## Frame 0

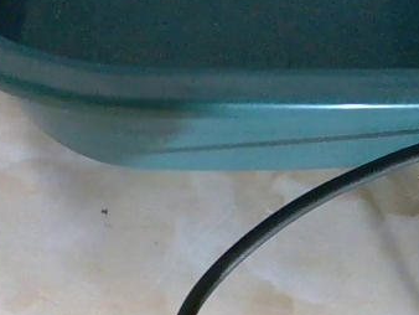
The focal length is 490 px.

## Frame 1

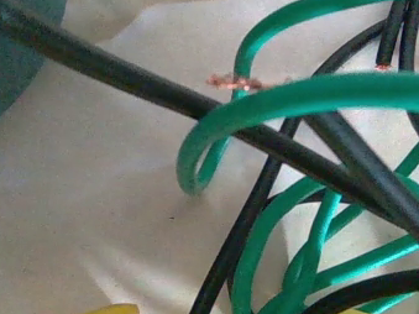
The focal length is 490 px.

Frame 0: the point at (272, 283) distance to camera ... 0.12 m
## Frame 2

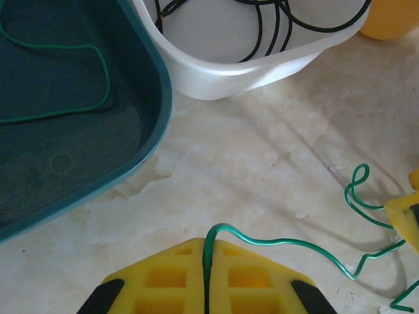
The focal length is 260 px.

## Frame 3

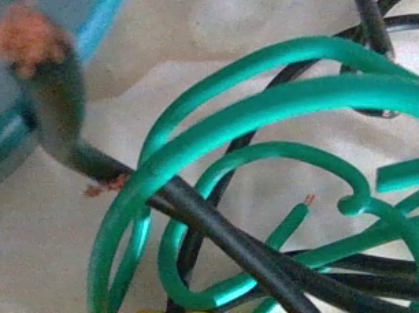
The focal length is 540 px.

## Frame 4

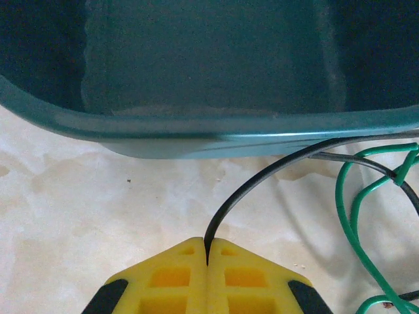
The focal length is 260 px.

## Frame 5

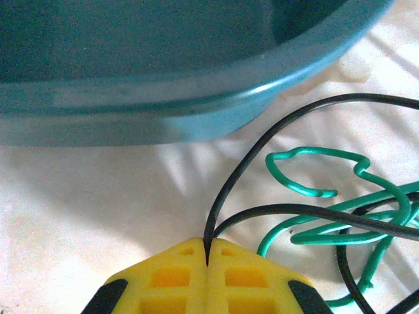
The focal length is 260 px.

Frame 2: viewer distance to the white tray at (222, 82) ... 0.16 m
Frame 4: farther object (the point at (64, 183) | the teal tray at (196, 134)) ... the point at (64, 183)
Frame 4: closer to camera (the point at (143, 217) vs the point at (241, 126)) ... the point at (241, 126)
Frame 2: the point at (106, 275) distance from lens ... 0.17 m
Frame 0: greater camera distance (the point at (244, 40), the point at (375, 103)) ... the point at (244, 40)
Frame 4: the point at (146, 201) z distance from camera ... 0.12 m
